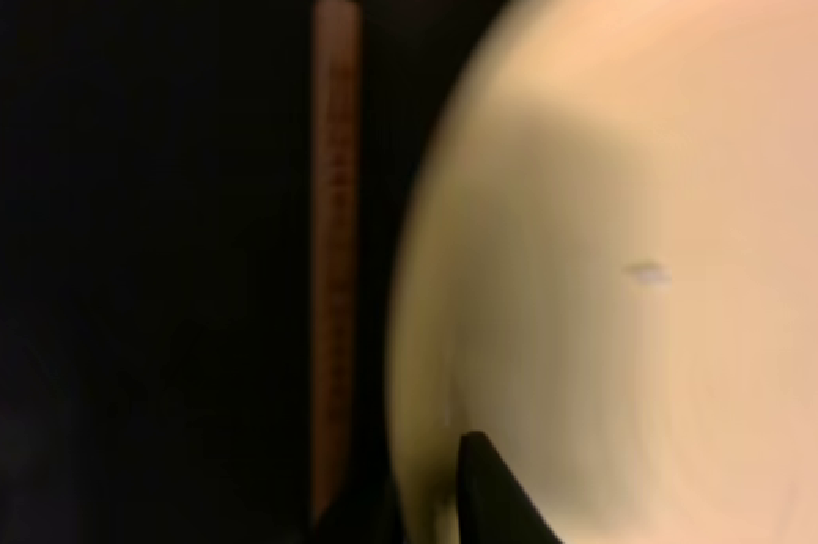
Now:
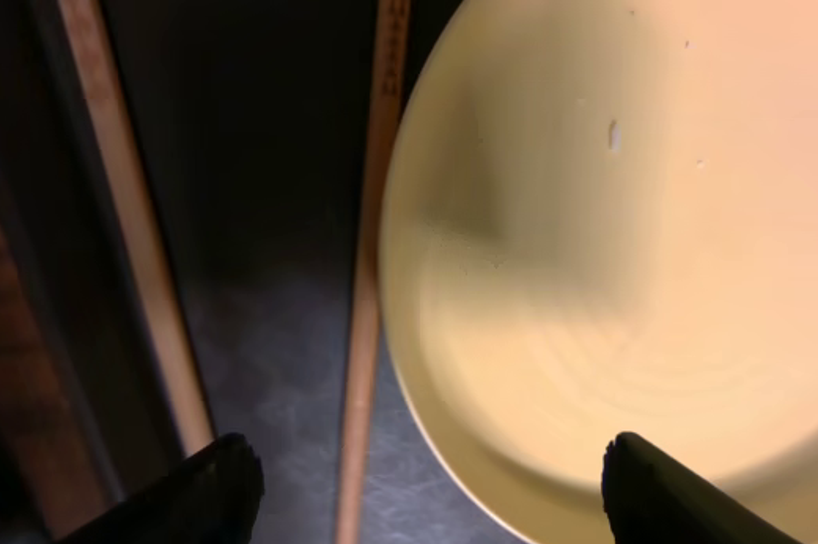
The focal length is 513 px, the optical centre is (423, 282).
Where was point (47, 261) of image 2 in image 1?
out of view
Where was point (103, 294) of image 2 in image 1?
out of view
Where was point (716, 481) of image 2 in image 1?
out of view
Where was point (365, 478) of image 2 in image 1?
out of view
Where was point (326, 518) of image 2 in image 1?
out of view
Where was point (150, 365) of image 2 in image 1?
out of view
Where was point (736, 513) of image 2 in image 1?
on the gripper
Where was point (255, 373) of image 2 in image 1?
out of view
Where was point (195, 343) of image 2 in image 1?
out of view
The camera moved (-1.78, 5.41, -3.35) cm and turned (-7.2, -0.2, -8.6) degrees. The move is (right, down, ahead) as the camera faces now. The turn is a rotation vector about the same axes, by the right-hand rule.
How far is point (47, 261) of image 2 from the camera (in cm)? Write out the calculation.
In image 1: out of view, so can't triangulate
Estimated depth ≈ 12.2 cm
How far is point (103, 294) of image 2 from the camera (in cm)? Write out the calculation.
In image 1: out of view, so can't triangulate
Estimated depth ≈ 12.5 cm
